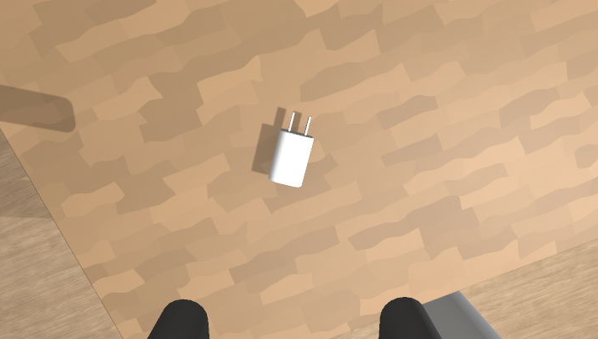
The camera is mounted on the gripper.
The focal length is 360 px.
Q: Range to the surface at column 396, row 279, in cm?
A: 31.9
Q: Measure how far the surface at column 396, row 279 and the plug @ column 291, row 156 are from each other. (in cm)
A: 15.0
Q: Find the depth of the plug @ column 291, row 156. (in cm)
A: 27.1
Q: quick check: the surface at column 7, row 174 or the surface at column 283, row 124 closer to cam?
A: surface at column 283, row 124
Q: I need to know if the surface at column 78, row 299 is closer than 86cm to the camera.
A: nope
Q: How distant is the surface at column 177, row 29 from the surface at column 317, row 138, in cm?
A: 13.3
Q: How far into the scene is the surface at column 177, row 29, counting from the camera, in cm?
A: 27.1
